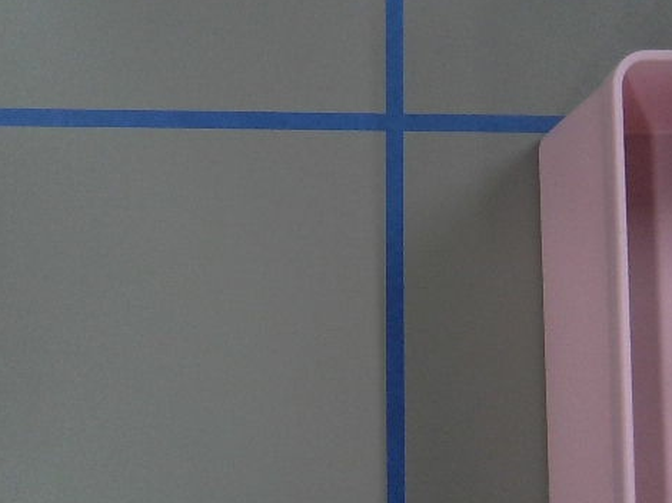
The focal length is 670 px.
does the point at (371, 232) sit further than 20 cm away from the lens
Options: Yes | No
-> Yes
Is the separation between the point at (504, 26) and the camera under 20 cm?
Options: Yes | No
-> No
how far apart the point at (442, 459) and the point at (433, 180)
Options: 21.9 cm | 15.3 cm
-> 15.3 cm
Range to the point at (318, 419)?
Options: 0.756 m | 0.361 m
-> 0.361 m
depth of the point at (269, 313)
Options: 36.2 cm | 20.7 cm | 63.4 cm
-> 36.2 cm
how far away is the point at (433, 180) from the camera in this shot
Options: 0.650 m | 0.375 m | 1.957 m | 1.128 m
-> 0.375 m
